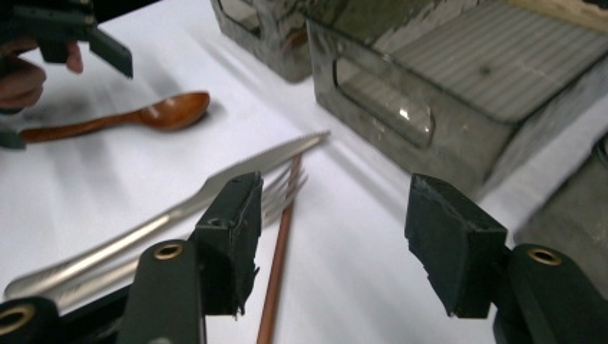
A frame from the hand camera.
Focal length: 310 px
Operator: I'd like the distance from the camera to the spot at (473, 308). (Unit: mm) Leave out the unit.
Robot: 74
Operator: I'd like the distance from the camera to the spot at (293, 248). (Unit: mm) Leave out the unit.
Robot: 190
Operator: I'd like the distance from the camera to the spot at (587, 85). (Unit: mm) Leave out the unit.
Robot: 162
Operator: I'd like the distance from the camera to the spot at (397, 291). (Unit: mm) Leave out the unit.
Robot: 167
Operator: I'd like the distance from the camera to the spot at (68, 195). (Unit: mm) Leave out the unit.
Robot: 241
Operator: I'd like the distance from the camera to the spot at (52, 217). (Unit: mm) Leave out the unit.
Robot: 230
